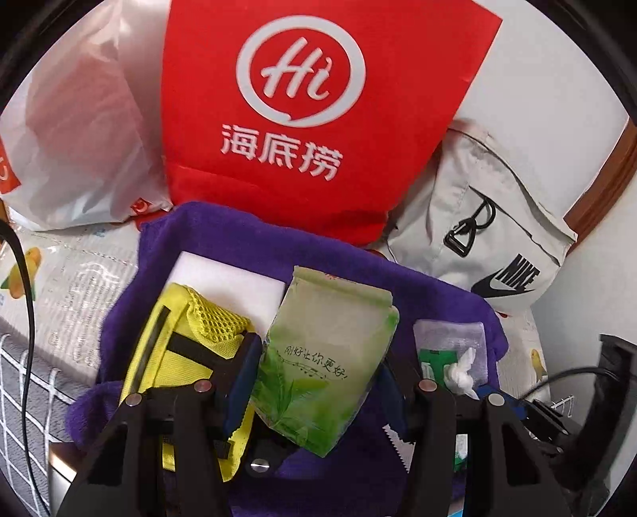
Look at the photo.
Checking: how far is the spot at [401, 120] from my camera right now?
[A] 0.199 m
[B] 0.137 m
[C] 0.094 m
B
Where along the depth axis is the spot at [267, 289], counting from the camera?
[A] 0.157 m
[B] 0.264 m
A
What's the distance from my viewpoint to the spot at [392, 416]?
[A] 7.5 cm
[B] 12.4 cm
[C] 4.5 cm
A
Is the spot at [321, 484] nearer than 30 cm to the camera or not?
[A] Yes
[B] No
A
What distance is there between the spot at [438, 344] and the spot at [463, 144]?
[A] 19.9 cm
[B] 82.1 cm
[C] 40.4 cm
A
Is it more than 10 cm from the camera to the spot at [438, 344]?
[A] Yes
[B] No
A
